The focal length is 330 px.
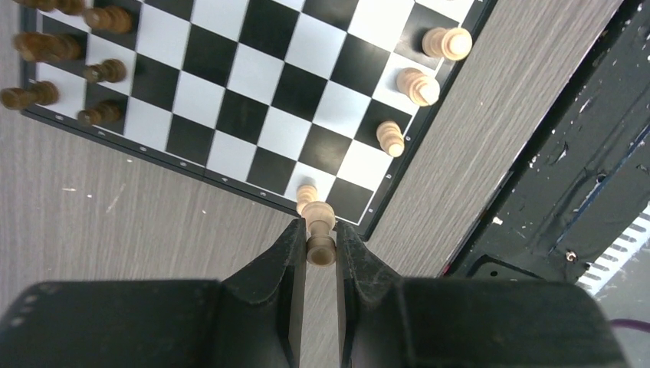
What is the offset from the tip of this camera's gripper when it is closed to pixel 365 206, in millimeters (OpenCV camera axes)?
(35, -1, 111)

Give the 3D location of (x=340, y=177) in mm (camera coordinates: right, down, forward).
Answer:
(12, -5, 252)

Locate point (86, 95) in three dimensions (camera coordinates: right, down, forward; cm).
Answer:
(-17.2, -6.4, 23.6)

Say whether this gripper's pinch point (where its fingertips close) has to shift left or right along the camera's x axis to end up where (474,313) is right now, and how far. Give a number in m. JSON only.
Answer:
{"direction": "right", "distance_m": 0.018}

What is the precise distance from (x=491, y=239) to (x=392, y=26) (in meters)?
0.20

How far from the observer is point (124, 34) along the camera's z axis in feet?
0.71

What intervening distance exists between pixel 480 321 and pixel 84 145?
1.058 feet

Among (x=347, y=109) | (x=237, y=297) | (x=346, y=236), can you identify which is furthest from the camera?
(x=347, y=109)

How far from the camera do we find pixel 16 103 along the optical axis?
0.690ft

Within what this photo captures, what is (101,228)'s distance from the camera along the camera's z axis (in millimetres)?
302

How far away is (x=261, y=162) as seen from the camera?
0.25 meters

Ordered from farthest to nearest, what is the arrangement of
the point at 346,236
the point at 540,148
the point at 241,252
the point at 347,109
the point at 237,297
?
the point at 241,252
the point at 540,148
the point at 347,109
the point at 346,236
the point at 237,297

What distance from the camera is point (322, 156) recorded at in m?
0.24

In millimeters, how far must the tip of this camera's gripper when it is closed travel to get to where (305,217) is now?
10

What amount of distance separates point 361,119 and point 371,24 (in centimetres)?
6.1

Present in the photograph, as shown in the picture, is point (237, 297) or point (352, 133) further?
point (352, 133)

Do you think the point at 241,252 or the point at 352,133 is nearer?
the point at 352,133

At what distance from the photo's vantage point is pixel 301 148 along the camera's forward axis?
0.801 ft

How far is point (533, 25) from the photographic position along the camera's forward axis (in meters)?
0.22

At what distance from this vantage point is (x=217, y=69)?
0.22 metres

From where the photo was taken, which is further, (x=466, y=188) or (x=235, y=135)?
(x=466, y=188)

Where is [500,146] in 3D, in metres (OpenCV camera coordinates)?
(0.135, -0.029, 0.253)

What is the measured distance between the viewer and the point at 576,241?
0.28 m

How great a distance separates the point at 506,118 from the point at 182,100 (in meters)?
0.24

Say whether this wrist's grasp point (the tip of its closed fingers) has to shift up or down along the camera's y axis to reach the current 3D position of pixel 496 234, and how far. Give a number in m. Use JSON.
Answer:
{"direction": "down", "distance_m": 0.024}

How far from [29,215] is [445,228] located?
375 millimetres

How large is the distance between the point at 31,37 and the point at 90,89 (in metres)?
0.04
